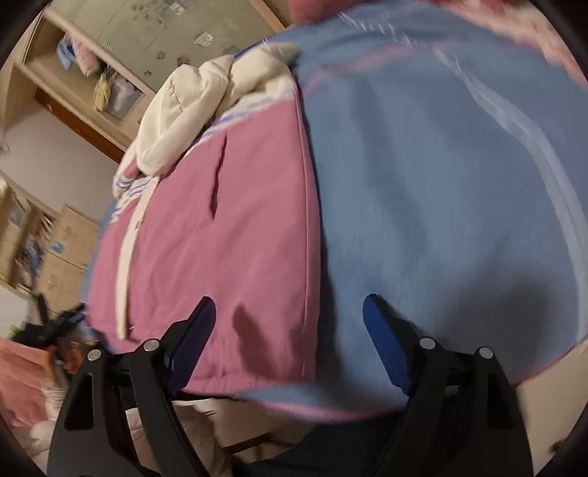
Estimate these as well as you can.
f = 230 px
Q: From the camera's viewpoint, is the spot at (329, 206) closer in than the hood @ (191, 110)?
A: Yes.
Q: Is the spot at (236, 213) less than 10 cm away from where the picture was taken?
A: No.
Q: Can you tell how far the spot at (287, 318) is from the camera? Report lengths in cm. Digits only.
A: 11.4
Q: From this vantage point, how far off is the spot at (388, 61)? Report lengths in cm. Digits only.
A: 18.3
